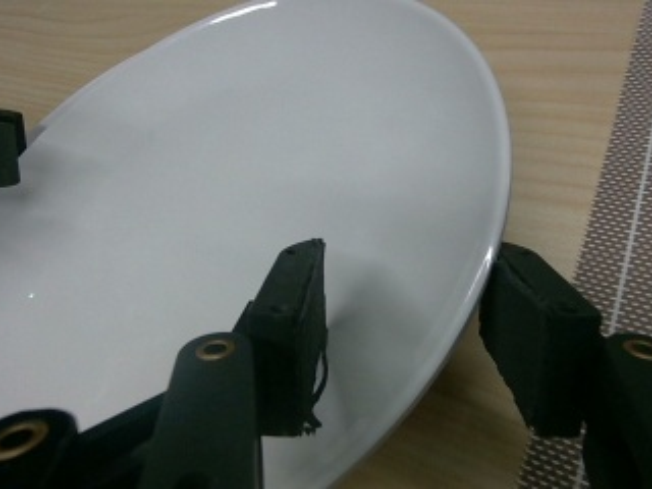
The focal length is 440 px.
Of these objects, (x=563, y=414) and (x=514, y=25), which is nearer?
(x=563, y=414)

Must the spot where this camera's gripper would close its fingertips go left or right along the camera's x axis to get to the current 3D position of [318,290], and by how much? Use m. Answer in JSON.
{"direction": "left", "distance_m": 0.020}

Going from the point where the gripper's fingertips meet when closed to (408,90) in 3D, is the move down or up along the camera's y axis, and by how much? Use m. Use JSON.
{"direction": "up", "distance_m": 0.060}

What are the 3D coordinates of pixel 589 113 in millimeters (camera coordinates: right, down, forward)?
(95, -47, 151)

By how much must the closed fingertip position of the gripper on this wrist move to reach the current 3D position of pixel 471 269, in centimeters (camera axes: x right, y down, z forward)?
(1.2, -0.1, -2.0)

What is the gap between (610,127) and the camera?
5.72 inches

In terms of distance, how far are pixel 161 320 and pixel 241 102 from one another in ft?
0.32

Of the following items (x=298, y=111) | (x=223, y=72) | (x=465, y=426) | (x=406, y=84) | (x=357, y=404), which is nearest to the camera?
(x=357, y=404)

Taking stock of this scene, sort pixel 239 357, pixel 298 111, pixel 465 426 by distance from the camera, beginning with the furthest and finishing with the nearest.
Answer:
pixel 298 111, pixel 465 426, pixel 239 357

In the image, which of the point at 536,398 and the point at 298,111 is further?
the point at 298,111

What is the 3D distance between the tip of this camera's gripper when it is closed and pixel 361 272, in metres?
0.01

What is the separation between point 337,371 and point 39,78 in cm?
30.1

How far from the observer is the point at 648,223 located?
125 millimetres

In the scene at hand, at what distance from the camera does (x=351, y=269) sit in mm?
124

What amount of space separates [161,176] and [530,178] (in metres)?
0.15

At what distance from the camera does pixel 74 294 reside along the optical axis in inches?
6.98

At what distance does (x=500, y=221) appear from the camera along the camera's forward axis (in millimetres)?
93

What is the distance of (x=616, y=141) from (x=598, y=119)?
0.01 meters

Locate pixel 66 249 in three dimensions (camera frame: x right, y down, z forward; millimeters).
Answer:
(-104, 2, 188)

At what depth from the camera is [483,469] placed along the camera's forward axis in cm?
11.0

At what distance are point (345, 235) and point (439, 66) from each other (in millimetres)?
64

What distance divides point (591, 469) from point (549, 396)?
13 millimetres

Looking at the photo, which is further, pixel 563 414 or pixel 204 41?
pixel 204 41

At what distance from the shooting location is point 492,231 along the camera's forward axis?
9.3 cm

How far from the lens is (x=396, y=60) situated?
161 millimetres

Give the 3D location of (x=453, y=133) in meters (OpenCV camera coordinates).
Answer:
(0.036, -0.032, 0.123)

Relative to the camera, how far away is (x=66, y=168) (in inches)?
7.95
